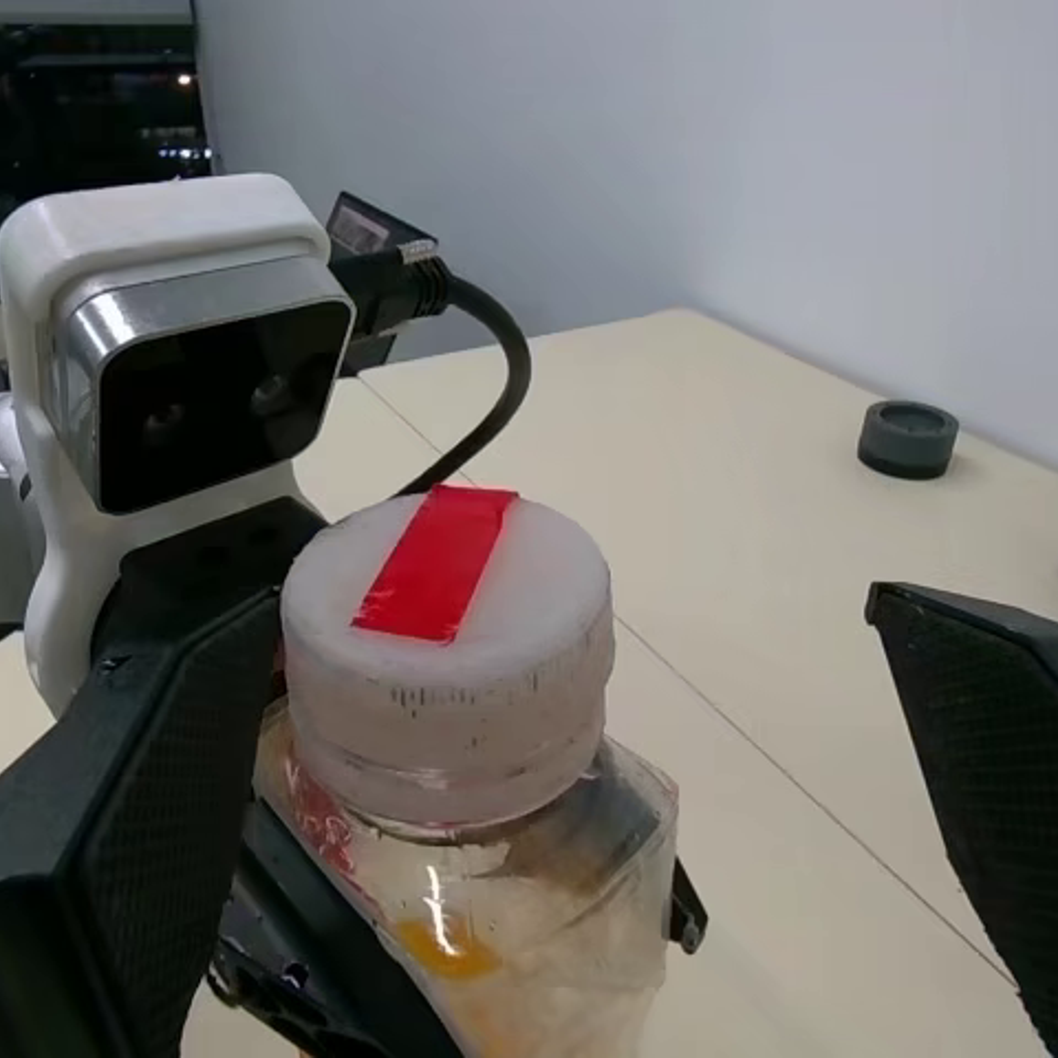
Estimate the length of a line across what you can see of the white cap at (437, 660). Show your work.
True span ≈ 3.8 cm
Opposite edges: (287, 660), (611, 660)
Span in the image = 611 − 287 = 324 px
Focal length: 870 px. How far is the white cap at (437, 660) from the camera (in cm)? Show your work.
Depth = focal length × true span ÷ span in the image = 870 × 3.8 ÷ 324 = 10.2 cm
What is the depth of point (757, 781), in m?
0.390
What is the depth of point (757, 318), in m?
0.854
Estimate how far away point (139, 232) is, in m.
0.123
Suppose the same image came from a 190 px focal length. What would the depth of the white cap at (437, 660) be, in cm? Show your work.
Depth = focal length × true span ÷ span in the image = 190 × 3.8 ÷ 324 = 2.2 cm
